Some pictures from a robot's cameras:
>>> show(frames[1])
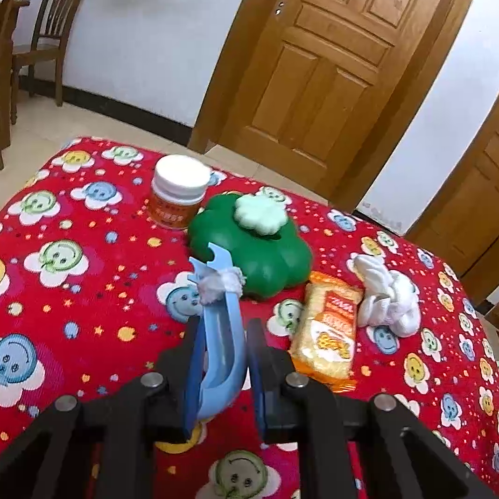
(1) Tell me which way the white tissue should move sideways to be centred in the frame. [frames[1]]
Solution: Left.
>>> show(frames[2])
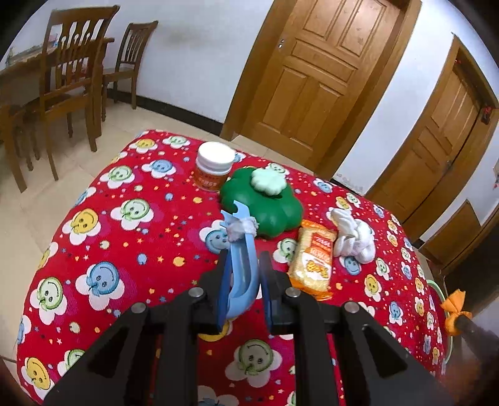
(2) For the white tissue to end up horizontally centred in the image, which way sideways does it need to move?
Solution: Left.
